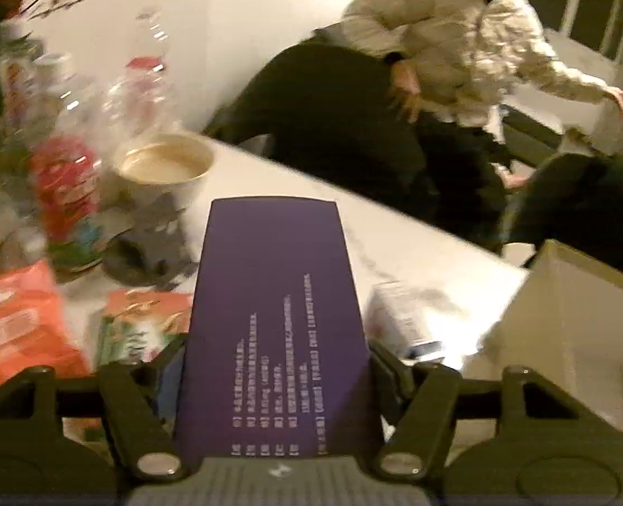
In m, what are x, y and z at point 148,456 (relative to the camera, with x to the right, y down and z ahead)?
(-0.027, 0.035, 0.060)

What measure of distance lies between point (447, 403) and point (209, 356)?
0.066 m

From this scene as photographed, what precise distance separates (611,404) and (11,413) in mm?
506

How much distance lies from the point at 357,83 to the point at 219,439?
926mm

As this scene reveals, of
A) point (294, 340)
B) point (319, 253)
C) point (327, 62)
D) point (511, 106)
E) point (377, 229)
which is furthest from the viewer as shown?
point (511, 106)

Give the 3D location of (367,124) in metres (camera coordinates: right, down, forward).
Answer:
(0.128, -0.289, 0.902)

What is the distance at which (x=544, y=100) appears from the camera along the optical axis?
3.724 meters

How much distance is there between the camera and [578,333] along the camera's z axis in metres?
0.400

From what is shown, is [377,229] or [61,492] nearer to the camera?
[61,492]

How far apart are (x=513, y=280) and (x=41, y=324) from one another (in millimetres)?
495

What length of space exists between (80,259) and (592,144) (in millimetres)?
5022

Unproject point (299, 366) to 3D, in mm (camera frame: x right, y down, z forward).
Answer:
(-3, 31, 111)

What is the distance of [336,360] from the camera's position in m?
0.113

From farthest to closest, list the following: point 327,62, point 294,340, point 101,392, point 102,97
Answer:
1. point 327,62
2. point 102,97
3. point 294,340
4. point 101,392

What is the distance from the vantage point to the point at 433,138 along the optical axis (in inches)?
35.54

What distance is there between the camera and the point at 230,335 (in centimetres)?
11.9

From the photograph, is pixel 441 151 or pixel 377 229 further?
pixel 441 151

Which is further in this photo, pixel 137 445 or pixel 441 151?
pixel 441 151

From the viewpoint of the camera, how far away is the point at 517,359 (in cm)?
31.5

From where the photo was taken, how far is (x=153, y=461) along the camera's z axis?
59 mm

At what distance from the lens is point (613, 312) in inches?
14.58

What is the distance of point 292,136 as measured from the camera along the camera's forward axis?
0.920 m

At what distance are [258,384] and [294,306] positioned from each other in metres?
0.031
